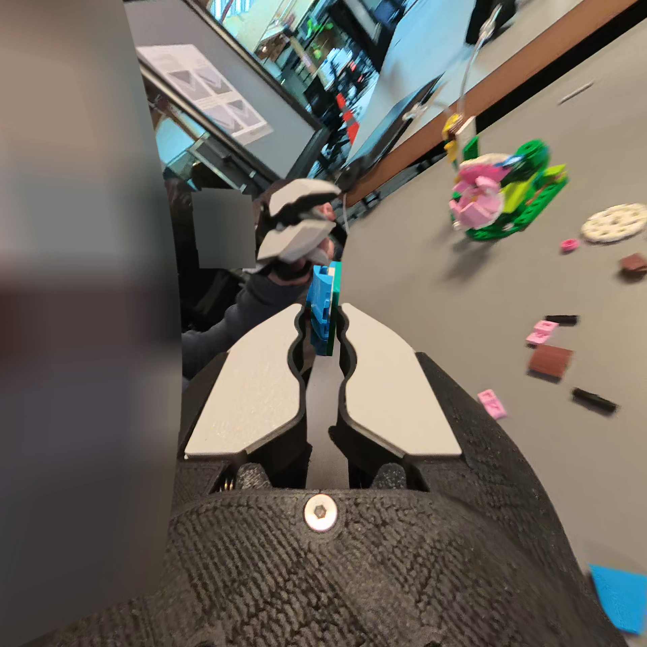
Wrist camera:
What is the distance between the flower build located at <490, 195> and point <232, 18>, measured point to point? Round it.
710 centimetres

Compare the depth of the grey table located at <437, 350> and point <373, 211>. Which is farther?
Point <373, 211>

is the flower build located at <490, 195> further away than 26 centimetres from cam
No

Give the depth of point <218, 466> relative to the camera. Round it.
6 centimetres

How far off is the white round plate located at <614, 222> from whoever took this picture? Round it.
17 centimetres

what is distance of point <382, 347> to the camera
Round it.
10 centimetres

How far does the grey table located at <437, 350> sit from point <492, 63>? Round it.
37 centimetres

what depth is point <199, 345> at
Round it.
42 centimetres

